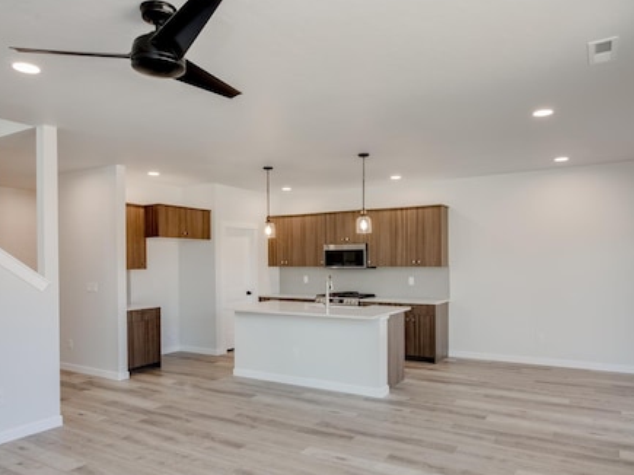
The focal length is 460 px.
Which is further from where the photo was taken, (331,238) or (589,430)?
(331,238)

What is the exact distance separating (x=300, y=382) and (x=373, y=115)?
308cm

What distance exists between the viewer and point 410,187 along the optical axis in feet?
23.8

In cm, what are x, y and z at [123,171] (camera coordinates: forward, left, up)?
(581, 241, 82)

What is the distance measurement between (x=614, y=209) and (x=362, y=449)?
461cm

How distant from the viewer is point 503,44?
2719 millimetres

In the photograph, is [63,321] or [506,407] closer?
[506,407]

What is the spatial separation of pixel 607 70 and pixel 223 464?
3.72 meters

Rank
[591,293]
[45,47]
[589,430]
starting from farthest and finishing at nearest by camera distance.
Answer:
[591,293], [589,430], [45,47]

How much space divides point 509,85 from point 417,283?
13.9 feet

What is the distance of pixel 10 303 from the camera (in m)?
3.83

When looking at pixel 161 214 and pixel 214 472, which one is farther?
pixel 161 214

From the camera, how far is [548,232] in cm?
622

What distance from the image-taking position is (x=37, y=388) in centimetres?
395

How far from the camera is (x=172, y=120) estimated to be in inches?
159

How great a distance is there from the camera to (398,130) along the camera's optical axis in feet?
14.4

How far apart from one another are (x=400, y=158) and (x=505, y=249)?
2.21 meters

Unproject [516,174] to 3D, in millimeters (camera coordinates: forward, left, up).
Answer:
(6463, -2759, 865)

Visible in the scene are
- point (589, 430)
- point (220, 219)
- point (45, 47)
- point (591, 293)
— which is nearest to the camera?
point (45, 47)

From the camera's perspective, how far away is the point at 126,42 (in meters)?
2.69

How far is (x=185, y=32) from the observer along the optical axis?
2.10m

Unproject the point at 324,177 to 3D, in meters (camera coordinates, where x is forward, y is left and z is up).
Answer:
(6.68, -0.10, 0.85)

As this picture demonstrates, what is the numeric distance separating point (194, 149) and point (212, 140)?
1.47 ft
